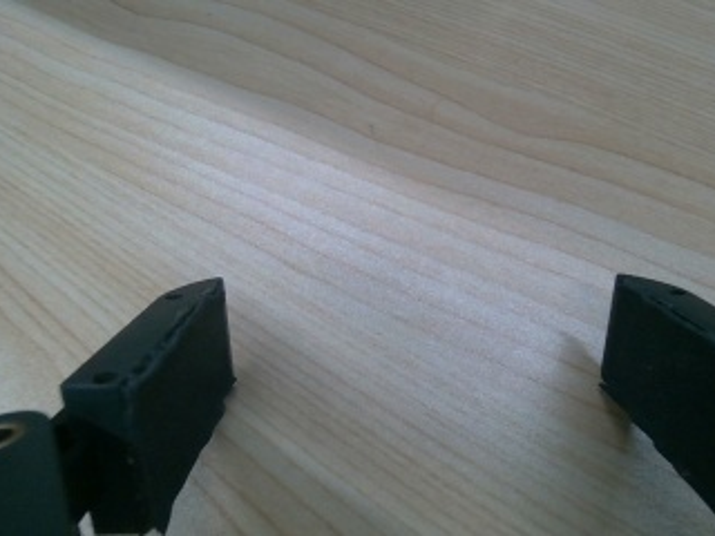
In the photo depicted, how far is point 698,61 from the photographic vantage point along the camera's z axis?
5.75 inches

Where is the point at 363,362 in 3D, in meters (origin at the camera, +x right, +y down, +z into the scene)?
(0.001, 0.020, 0.103)

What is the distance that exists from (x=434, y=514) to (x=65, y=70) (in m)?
0.161

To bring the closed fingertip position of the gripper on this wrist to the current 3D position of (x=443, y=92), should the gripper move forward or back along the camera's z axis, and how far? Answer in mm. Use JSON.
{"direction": "forward", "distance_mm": 31}

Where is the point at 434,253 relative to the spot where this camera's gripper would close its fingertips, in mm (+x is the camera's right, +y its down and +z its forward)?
(5, -10, 4)

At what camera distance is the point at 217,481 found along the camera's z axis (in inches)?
3.66

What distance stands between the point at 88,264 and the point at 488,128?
0.109m

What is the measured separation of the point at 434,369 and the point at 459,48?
0.105 metres

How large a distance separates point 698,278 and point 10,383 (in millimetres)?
154

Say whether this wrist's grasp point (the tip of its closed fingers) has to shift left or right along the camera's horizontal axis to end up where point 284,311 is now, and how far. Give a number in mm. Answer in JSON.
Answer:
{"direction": "left", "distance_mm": 30}

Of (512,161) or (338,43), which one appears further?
(338,43)

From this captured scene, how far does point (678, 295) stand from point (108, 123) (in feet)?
0.476

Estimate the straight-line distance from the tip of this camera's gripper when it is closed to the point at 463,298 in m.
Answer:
0.011

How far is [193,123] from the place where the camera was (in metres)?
0.139

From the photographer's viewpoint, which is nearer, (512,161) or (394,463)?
(394,463)

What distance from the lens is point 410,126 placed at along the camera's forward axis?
0.136 metres

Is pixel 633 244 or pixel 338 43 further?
pixel 338 43

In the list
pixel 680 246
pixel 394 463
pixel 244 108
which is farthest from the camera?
pixel 244 108

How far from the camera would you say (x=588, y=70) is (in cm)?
14.5

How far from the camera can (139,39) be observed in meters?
0.158

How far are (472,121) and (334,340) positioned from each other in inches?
2.95

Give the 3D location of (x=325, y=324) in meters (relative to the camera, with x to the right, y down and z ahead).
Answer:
(-0.007, 0.013, 0.108)

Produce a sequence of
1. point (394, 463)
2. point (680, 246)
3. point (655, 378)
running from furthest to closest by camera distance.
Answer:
point (680, 246) > point (394, 463) > point (655, 378)

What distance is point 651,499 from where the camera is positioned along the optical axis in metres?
0.088

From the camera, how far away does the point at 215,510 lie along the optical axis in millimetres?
91

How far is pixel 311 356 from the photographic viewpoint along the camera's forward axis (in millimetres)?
105

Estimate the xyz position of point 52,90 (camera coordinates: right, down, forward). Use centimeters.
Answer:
(-9.1, -5.3, 14.7)
